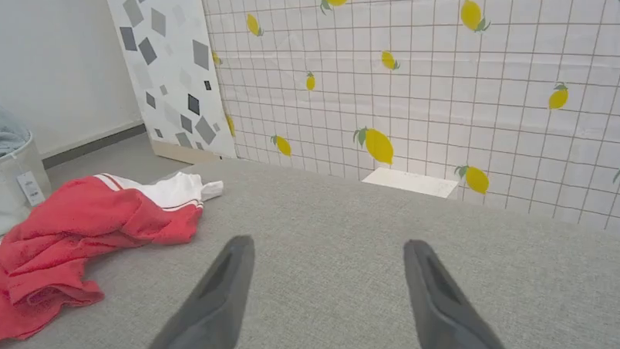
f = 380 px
Is the spot at (189, 94) more in the foreground than the spot at (377, 255)?
no
Depth comparison between the spot at (160, 71) and the spot at (326, 290): which is farther?
the spot at (160, 71)
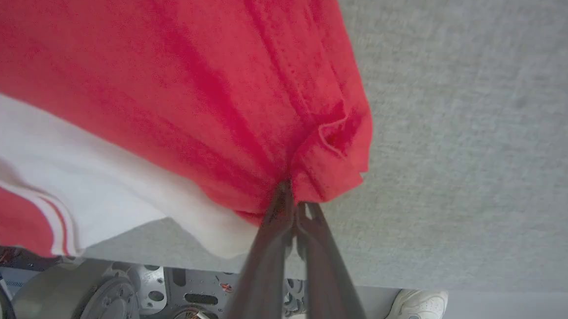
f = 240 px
Is the spot at (466, 16) more in the foreground than the spot at (451, 177)?
yes
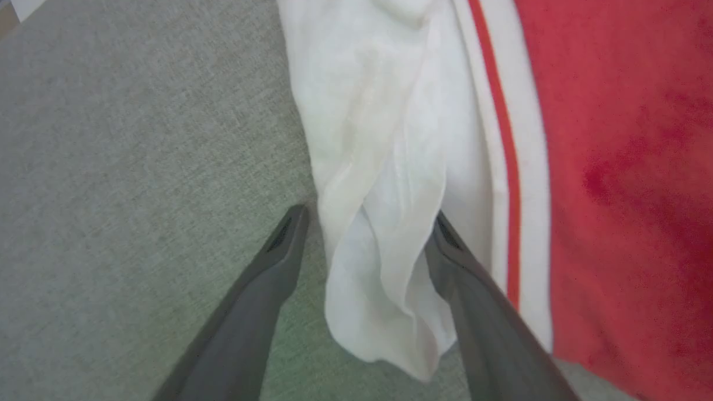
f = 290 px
Is the spot at (186, 35) more in the foreground than the spot at (271, 282)?
no
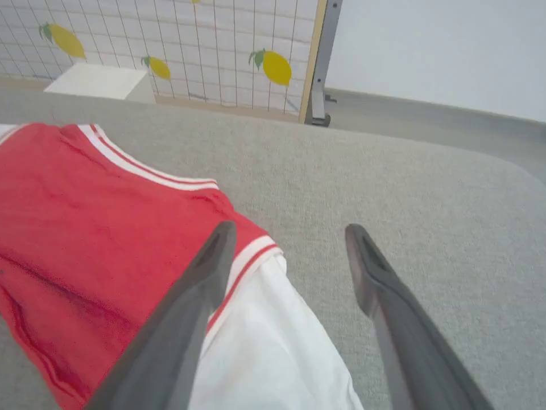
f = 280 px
Is the spot at (379, 44) more in the foreground than the spot at (153, 167)?
no
